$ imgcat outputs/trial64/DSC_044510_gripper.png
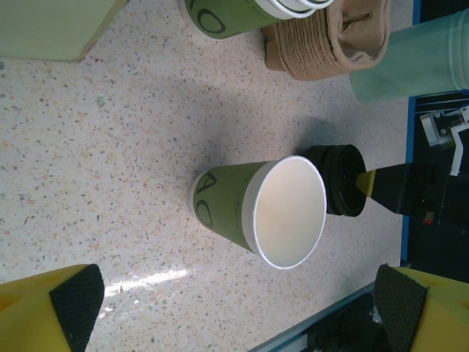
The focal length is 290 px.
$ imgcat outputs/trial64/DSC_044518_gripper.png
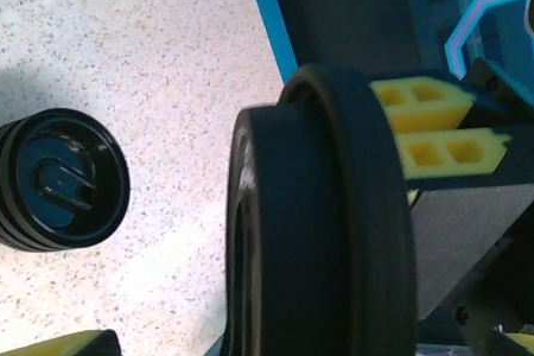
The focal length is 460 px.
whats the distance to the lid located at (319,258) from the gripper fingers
Around 3.5 cm to the lid located at (319,258).

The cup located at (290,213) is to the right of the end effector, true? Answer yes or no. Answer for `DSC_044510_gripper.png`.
yes

